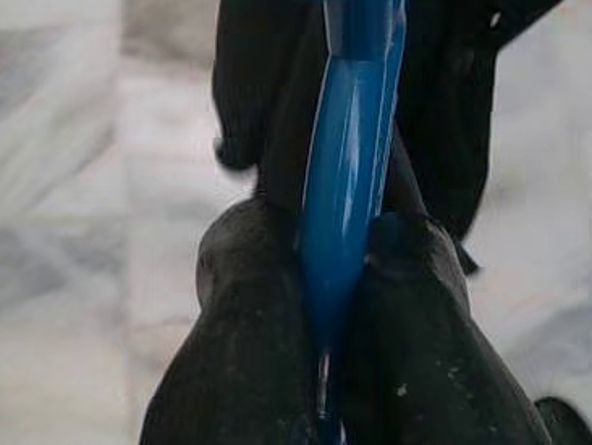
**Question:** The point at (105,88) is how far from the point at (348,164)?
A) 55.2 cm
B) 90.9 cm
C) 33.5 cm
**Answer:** B

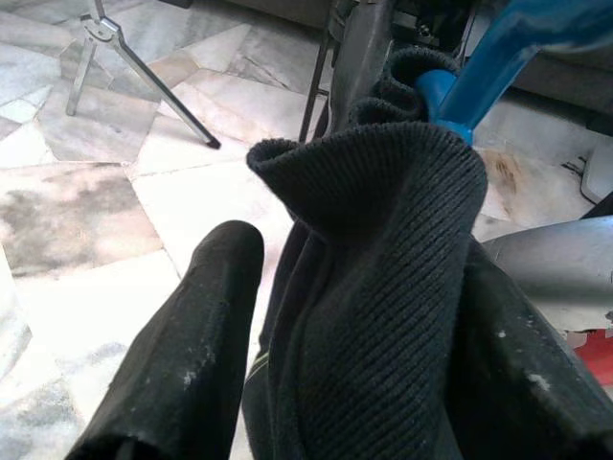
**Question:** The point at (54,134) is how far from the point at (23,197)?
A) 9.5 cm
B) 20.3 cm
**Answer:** B

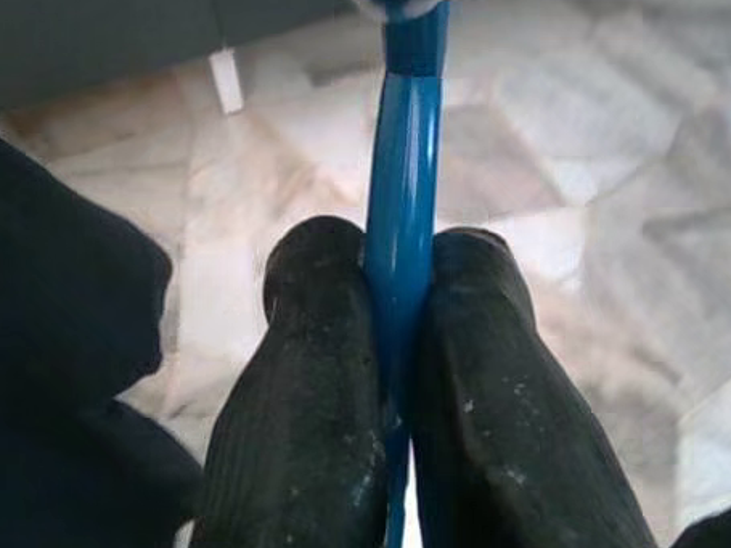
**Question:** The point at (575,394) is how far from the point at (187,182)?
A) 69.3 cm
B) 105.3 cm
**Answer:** B

